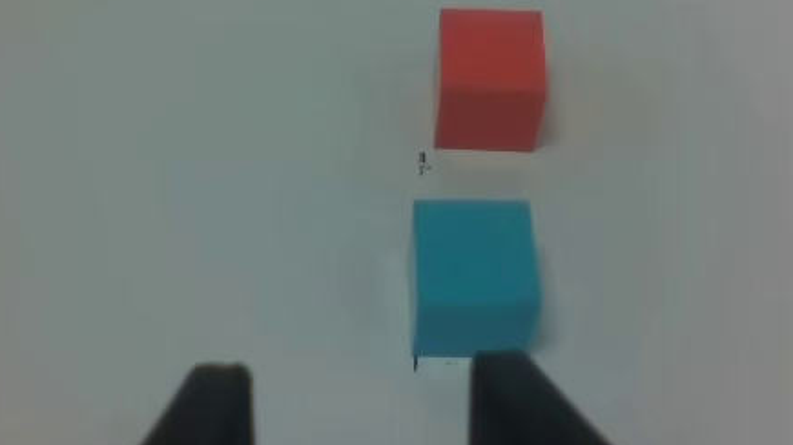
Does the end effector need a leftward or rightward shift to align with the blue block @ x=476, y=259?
right
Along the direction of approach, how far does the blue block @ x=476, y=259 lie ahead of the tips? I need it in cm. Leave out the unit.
22.1
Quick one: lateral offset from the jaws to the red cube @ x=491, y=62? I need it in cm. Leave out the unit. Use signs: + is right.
7.3
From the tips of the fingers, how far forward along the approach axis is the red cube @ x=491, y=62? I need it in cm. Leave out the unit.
29.5
